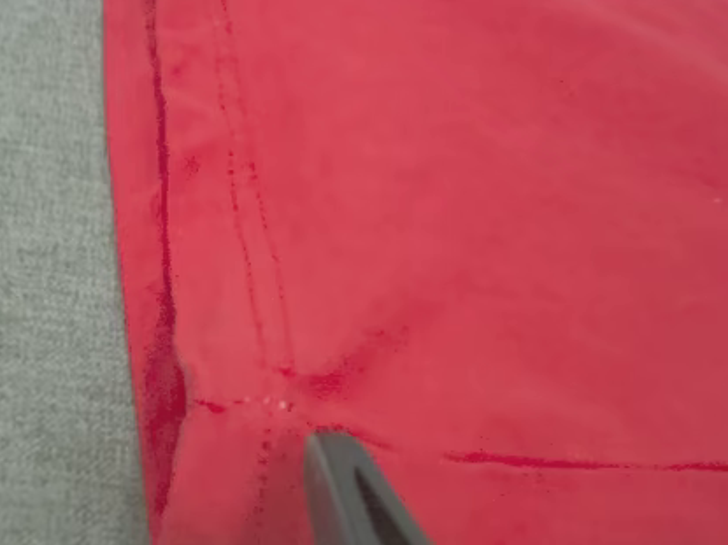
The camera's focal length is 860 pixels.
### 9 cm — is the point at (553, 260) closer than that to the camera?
Nope

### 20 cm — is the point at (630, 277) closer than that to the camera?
Yep

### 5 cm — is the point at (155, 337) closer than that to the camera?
Nope

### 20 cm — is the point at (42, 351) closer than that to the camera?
Yep

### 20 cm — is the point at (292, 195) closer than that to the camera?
Yep

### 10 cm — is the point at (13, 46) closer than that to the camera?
Nope

